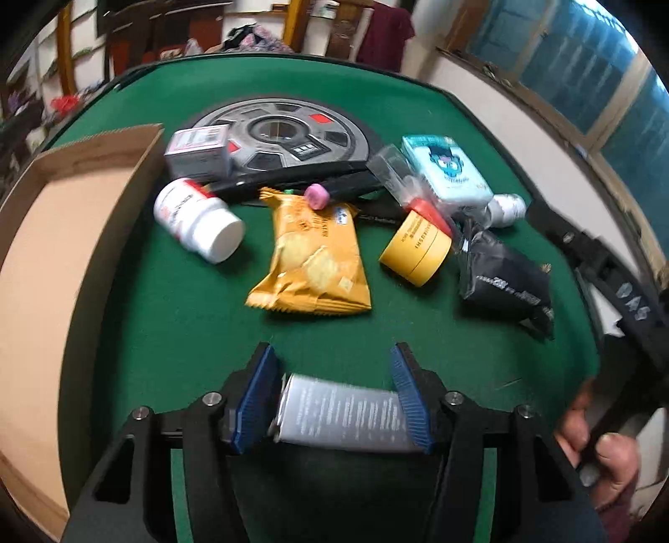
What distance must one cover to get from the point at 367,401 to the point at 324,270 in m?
0.08

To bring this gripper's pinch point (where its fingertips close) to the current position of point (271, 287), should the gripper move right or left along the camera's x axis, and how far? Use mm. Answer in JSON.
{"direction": "left", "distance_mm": 34}

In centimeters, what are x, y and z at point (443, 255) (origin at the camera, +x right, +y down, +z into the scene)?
(7.2, -1.7, 15.6)

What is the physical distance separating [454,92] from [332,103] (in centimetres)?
156.3

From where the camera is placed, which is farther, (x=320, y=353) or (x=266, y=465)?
(x=320, y=353)

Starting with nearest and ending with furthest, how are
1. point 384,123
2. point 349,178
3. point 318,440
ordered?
1. point 318,440
2. point 349,178
3. point 384,123

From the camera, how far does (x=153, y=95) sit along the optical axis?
0.25 metres

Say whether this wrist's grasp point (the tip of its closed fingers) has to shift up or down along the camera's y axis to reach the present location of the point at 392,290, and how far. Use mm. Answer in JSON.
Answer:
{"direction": "up", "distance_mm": 29}

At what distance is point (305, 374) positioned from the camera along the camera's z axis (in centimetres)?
13.4

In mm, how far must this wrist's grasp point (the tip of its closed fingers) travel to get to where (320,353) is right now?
15

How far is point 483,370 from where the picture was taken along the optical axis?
0.16 m

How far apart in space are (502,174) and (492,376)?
0.35 m

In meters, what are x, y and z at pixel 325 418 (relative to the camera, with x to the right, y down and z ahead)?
(-0.003, 0.055, 0.093)

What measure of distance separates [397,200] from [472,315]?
0.11m

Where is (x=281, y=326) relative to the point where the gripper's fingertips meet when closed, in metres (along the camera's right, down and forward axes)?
(-0.030, -0.009, 0.014)

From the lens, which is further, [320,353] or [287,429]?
[320,353]

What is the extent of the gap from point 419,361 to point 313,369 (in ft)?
0.22

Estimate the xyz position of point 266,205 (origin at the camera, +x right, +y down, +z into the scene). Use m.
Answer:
(-0.051, -0.057, 0.183)

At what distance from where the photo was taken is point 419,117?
352 mm

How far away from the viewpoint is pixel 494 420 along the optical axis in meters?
0.07

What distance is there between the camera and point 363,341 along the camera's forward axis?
5.94 inches

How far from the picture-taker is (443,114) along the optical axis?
406mm

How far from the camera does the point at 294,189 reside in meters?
0.19

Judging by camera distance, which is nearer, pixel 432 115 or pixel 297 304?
pixel 297 304

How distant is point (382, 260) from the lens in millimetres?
166

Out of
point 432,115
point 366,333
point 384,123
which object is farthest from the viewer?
point 432,115
